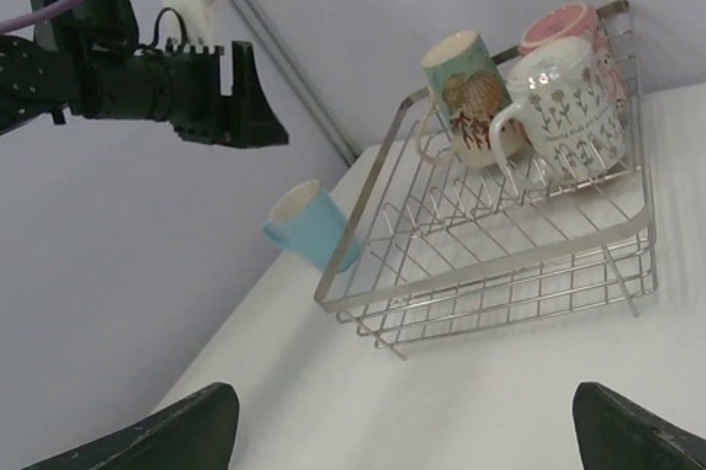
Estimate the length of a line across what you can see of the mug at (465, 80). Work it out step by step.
Physical span: about 14.7 cm
Opposite edges: (460, 158), (469, 31)
Apparent span = sqrt((469 - 460)^2 + (158 - 31)^2) = 127 px
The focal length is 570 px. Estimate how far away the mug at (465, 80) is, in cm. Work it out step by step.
Depth = focal length * physical span / apparent span = 570 * 14.7 / 127 = 66.0 cm
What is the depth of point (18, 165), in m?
0.715
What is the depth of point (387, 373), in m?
0.590
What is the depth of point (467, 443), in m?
0.476
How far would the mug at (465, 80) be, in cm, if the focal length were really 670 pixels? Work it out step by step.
Depth = focal length * physical span / apparent span = 670 * 14.7 / 127 = 77.6 cm
